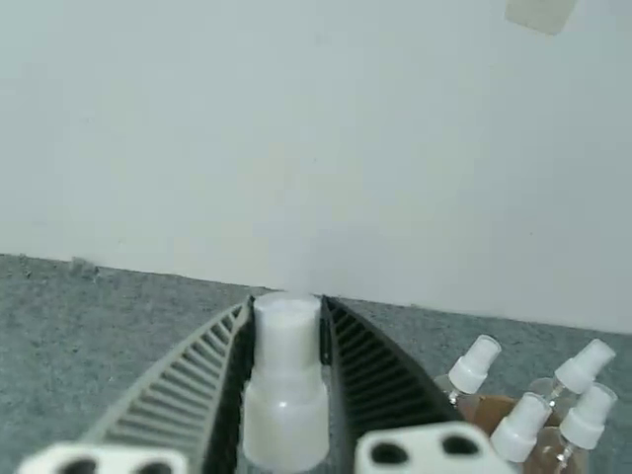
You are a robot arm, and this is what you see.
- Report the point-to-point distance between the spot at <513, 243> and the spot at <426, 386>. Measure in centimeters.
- 49.1 cm.
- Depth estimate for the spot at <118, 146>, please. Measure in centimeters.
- 45.5 cm.
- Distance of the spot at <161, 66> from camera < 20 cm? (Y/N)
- N.
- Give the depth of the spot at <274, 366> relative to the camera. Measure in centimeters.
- 12.7 cm.
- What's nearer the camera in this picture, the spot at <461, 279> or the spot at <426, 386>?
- The spot at <426, 386>.
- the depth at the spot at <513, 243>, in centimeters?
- 52.9 cm.
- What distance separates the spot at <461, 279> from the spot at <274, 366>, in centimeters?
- 46.5 cm.
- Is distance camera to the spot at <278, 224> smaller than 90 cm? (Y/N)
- Y.
